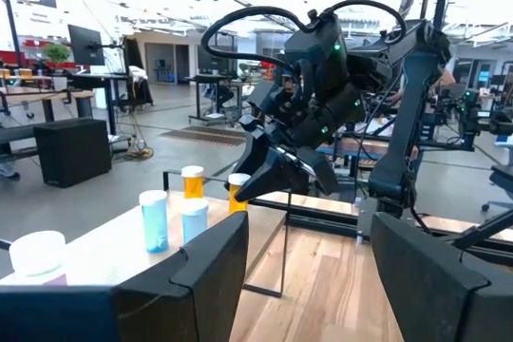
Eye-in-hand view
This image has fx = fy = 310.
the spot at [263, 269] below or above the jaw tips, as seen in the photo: below
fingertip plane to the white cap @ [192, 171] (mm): 278
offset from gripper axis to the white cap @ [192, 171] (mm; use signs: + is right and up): -135, -78
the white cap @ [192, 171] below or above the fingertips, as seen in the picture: above
